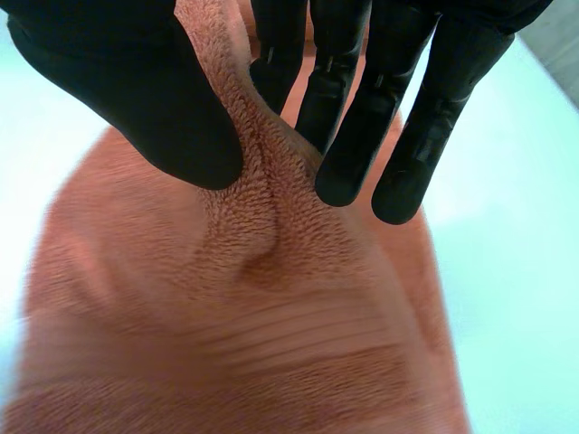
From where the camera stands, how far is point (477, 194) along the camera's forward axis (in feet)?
1.116

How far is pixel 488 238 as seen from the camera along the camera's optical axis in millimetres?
322

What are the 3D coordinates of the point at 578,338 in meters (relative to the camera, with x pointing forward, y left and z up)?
(0.308, -0.255, -0.109)

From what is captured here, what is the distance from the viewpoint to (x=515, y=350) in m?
0.286

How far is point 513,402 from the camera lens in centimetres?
26.7

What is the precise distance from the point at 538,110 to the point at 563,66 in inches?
5.79

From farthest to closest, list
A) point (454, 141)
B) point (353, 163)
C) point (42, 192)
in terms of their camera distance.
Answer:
point (454, 141) → point (42, 192) → point (353, 163)

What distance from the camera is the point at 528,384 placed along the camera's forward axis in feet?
0.912

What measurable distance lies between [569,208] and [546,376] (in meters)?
0.199

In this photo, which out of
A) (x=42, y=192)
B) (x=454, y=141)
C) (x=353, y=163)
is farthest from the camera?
(x=454, y=141)

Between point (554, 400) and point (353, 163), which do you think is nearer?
point (353, 163)

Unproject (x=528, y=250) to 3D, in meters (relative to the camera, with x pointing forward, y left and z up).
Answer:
(0.332, -0.228, -0.035)

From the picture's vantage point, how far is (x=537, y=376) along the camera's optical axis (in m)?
0.283

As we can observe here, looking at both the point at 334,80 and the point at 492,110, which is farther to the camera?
the point at 492,110

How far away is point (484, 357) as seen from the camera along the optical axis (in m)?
0.276

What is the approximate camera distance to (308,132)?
5.78 inches

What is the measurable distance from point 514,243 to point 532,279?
0.115ft

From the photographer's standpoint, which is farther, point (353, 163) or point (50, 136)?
point (50, 136)

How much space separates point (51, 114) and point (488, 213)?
38.4 cm

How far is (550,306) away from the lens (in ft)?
1.024

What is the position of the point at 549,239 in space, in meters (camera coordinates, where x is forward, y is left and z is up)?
(0.349, -0.261, -0.025)

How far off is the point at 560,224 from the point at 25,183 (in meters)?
0.484

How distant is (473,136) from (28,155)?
406mm
